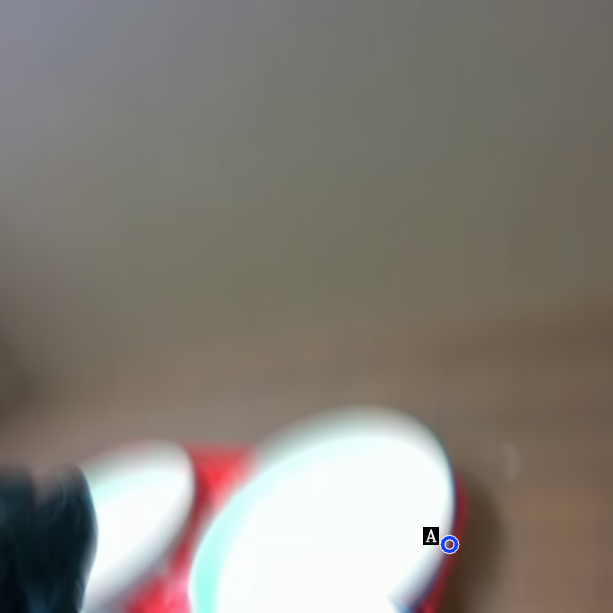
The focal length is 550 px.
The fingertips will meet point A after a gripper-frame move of 5.0 centimeters right, 18.4 centimeters down and 15.8 centimeters forward.
